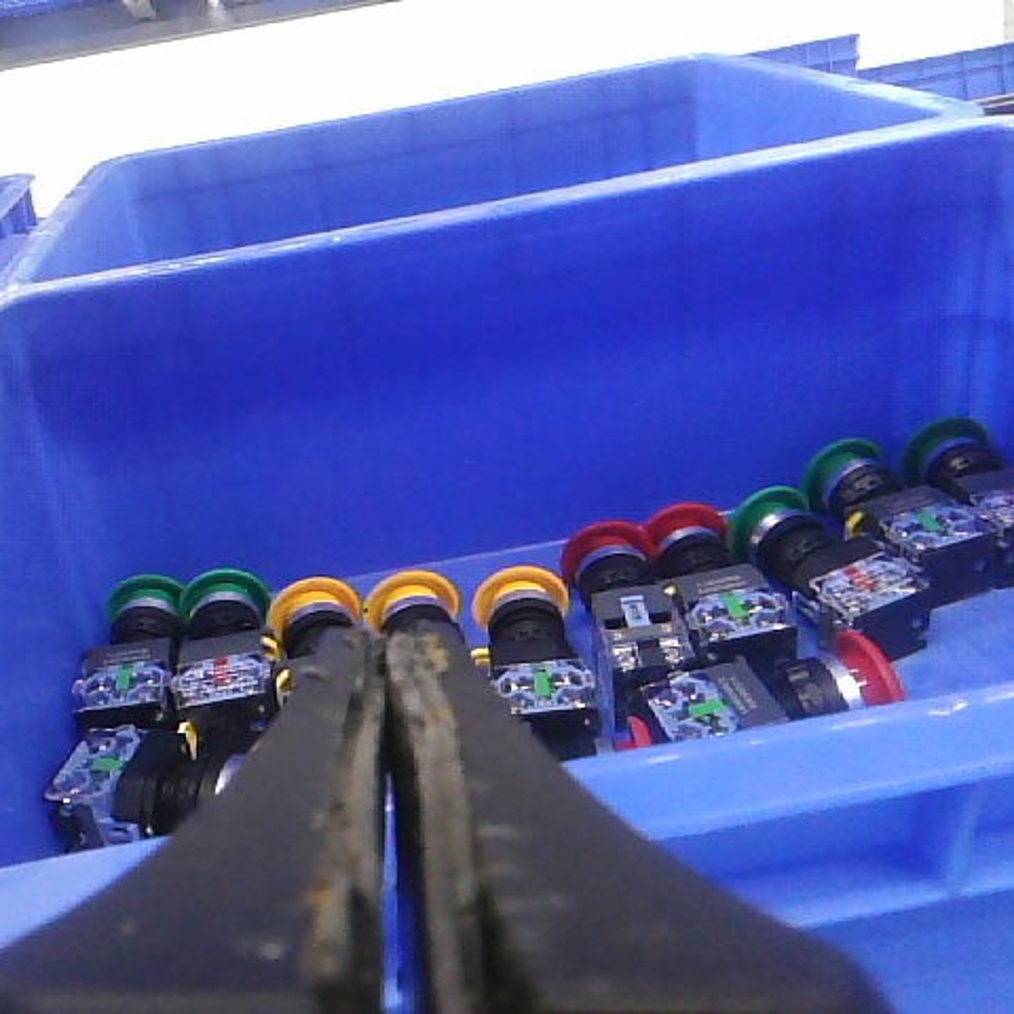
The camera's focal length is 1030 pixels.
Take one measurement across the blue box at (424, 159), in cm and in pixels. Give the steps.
Physical size ≈ 42.3 cm
Endpoints: (42, 227), (859, 82)
Size in pixels = √((859 - 42)² + (227 - 82)²) = 830 px
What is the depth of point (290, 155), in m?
0.712
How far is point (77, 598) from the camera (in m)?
0.423
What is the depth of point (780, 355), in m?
0.446
